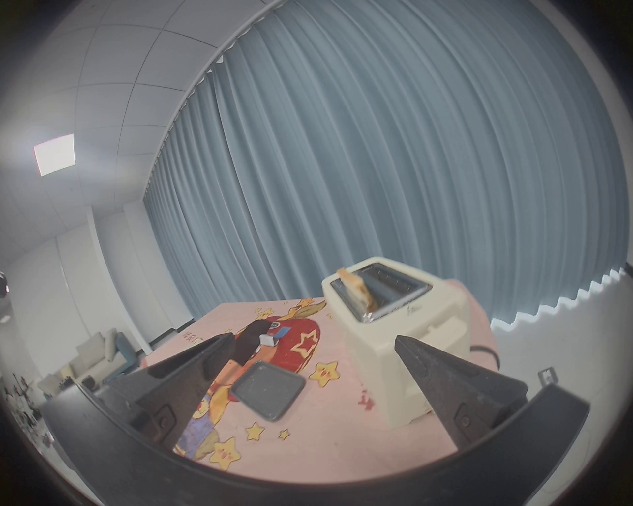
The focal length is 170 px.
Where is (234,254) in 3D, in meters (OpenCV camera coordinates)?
(-0.778, 0.017, 1.529)

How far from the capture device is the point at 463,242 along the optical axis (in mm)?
743

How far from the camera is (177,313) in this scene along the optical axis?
2.819 meters

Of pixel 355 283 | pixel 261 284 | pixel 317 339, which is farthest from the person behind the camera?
pixel 261 284

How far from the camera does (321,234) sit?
1.079 m

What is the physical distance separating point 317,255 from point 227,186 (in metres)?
0.946

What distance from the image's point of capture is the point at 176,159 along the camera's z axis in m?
1.536

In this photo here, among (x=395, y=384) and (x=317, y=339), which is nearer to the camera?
(x=395, y=384)

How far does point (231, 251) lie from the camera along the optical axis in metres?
1.539

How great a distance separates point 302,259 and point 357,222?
1.596ft

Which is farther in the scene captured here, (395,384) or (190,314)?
(190,314)

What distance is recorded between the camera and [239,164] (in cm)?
113.6

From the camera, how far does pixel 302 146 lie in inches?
36.91

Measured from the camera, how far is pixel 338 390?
0.787 feet

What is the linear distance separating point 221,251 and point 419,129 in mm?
1893

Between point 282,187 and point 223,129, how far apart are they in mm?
776

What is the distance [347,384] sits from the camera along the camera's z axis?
0.245 meters

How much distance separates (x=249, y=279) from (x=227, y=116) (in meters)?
1.427

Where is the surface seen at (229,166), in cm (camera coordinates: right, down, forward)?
(-69.6, -68.8, 118.7)

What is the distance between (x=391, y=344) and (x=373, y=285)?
0.113m

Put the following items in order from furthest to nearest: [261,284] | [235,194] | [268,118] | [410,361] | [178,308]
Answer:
[178,308] → [261,284] → [235,194] → [268,118] → [410,361]

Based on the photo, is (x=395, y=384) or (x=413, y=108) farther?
(x=413, y=108)

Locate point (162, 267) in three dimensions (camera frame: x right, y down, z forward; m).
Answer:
(-3.116, 0.311, 2.724)
